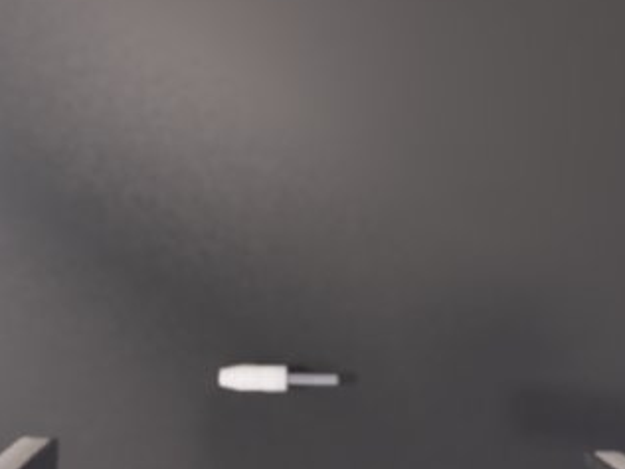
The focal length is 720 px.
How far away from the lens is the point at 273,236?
0.248m

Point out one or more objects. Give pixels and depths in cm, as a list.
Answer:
- plug [271, 378]: 24.1 cm

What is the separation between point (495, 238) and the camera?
25.1cm

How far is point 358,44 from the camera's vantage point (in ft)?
0.813

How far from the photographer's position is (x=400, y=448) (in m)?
0.251

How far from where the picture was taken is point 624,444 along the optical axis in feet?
0.833

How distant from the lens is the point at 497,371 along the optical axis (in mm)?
252

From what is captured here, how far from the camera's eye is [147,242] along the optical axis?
247 mm

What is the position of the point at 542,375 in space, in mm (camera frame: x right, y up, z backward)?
(78, -48, -253)

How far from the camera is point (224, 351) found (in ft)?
0.816
